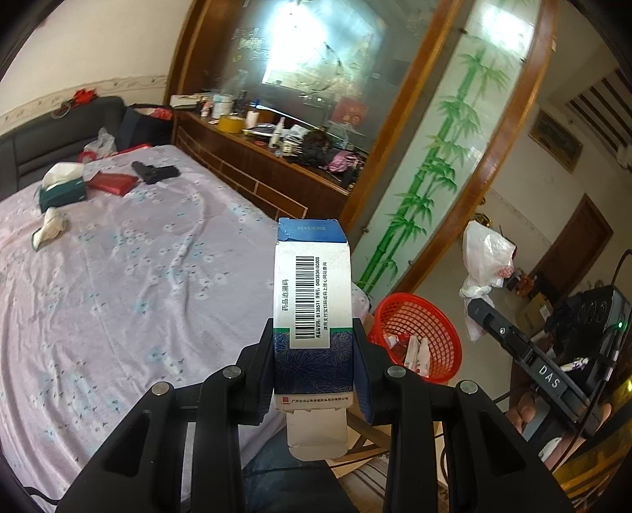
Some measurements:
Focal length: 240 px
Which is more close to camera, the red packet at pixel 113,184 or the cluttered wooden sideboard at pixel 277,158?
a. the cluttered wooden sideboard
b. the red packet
b. the red packet
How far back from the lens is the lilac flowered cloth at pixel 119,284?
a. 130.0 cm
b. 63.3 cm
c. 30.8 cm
c. 30.8 cm
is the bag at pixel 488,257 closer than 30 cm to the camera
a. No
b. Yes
b. Yes
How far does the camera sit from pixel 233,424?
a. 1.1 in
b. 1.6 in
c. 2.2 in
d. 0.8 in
c. 2.2 in
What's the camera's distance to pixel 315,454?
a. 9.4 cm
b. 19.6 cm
a. 9.4 cm
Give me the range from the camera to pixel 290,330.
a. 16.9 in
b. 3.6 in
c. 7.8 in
b. 3.6 in
